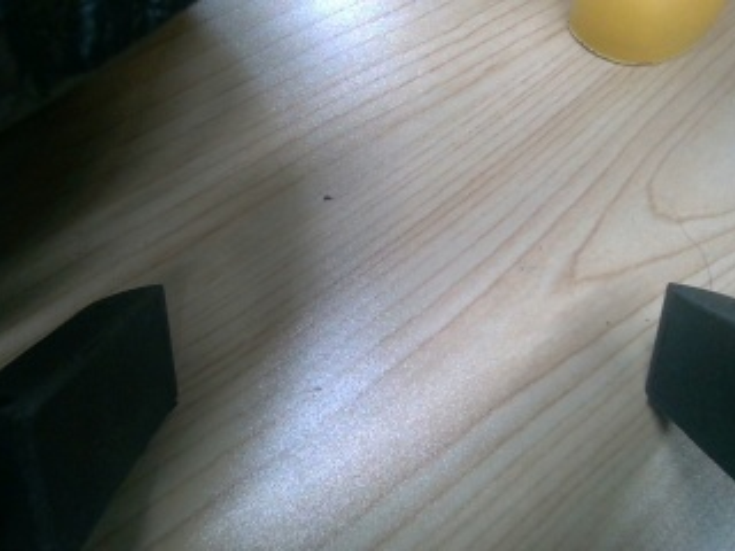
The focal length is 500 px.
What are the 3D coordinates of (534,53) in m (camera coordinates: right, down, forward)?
(0.047, -0.063, 0.142)

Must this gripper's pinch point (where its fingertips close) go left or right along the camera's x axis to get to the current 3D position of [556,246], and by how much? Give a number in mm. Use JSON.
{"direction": "right", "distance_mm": 36}

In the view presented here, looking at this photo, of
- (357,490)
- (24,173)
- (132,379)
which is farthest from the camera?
(24,173)

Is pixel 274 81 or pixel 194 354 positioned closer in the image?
pixel 194 354

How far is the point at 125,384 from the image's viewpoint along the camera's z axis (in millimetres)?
70

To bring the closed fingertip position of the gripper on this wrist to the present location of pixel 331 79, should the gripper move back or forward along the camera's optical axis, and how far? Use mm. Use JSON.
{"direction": "forward", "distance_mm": 23}

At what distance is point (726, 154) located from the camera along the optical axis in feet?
0.420

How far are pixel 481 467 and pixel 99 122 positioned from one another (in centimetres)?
12.5

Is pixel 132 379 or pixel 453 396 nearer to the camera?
pixel 132 379

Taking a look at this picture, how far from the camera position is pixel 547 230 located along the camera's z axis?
0.117 meters

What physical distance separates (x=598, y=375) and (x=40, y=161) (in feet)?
0.462

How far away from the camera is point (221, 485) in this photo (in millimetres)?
93

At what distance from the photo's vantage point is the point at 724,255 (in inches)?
4.55

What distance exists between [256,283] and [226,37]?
80 millimetres

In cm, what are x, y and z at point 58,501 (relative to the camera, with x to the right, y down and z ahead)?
(-3.5, 2.6, 5.5)

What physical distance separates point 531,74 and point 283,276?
0.090 meters

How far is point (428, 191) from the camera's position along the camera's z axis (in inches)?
4.79

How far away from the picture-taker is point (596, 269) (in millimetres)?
113

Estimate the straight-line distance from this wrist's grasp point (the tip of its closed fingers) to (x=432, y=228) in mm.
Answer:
20

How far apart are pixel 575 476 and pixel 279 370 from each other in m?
0.061

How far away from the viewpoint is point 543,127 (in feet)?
0.430

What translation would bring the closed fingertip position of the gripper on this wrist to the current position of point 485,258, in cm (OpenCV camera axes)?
(1.9, -1.1, 0.1)

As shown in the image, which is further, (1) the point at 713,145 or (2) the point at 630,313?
(1) the point at 713,145

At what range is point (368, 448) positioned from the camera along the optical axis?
0.316 feet

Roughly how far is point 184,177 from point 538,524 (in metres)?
0.108

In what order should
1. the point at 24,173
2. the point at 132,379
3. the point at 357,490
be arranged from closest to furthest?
the point at 132,379 < the point at 357,490 < the point at 24,173

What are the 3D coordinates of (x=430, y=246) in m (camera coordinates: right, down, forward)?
(0.014, -0.007, 0.115)
